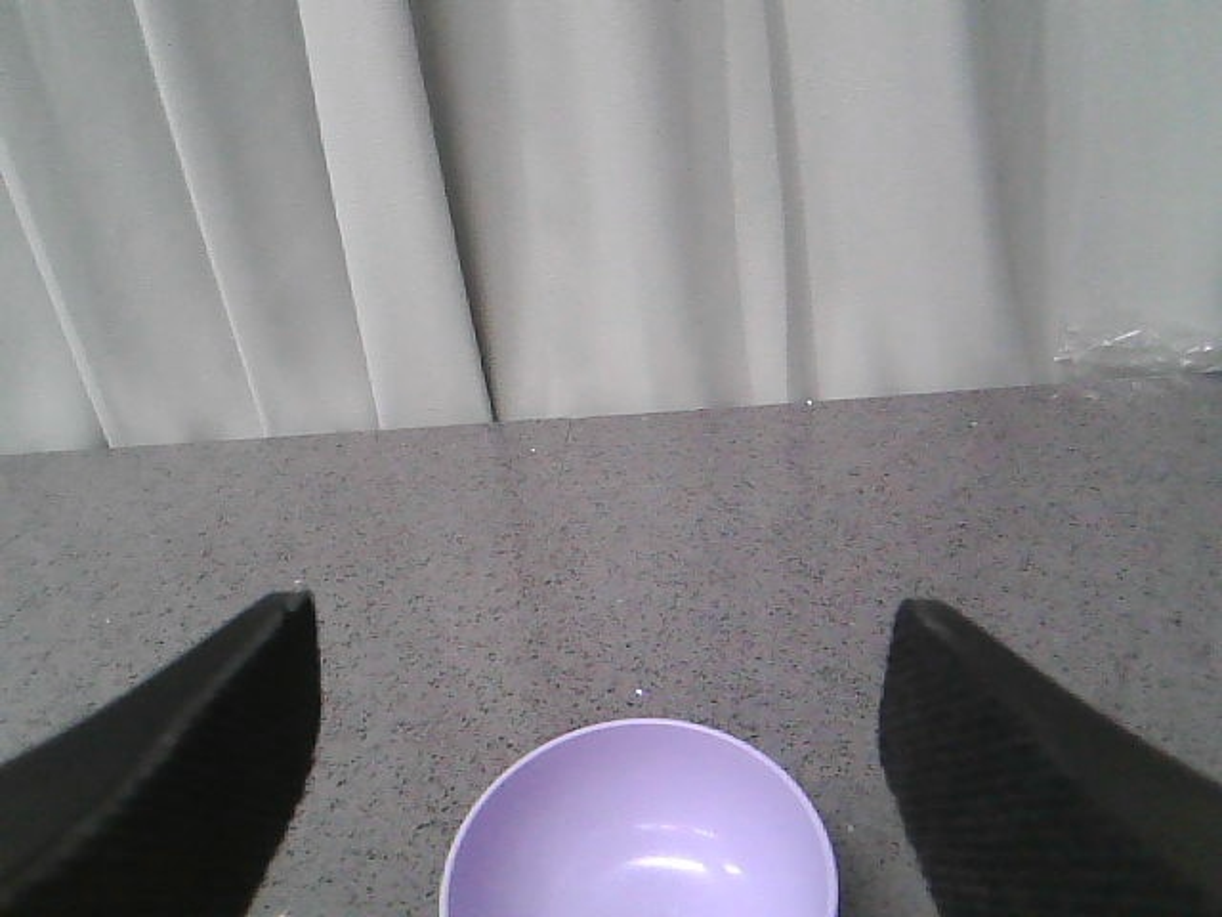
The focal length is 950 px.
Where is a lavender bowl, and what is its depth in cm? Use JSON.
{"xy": [631, 816], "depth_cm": 37.8}
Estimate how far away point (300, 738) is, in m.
0.110
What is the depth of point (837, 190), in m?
0.688
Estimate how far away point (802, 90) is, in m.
0.662
